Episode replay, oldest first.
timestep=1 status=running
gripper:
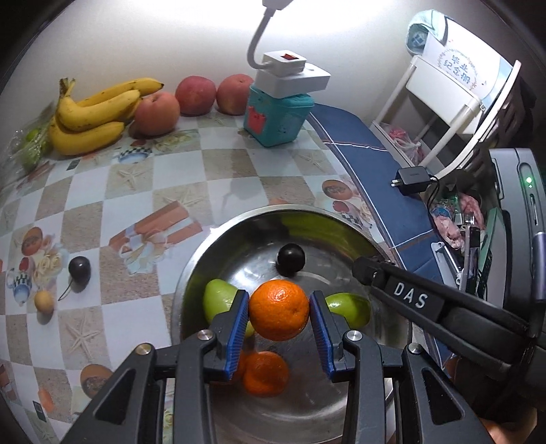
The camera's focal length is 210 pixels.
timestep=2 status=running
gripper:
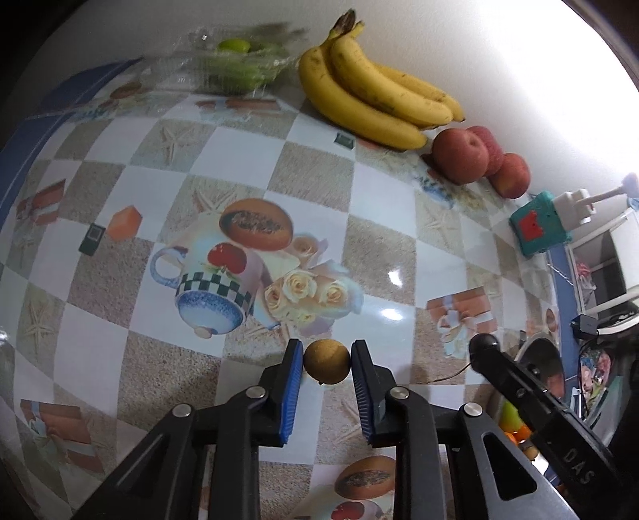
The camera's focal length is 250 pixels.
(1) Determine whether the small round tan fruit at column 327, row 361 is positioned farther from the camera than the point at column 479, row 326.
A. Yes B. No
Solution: B
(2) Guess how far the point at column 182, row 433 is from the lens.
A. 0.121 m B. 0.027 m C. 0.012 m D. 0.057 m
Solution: D
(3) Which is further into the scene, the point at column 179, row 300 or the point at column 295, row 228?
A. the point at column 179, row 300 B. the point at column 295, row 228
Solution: B
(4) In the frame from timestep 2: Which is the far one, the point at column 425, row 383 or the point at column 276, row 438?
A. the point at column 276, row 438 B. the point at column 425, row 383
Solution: B
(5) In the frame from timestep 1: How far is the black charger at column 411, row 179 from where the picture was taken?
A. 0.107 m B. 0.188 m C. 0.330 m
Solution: C
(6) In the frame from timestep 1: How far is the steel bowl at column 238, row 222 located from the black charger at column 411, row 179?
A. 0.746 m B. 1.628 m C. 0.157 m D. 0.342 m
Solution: D
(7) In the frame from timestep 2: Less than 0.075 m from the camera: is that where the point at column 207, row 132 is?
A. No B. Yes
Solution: A
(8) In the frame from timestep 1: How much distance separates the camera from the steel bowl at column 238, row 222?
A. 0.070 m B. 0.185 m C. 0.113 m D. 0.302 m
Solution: B
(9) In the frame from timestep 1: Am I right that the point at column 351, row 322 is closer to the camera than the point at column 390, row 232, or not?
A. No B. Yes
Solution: B
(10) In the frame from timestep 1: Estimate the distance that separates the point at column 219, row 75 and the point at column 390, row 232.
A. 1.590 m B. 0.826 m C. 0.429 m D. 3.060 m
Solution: C
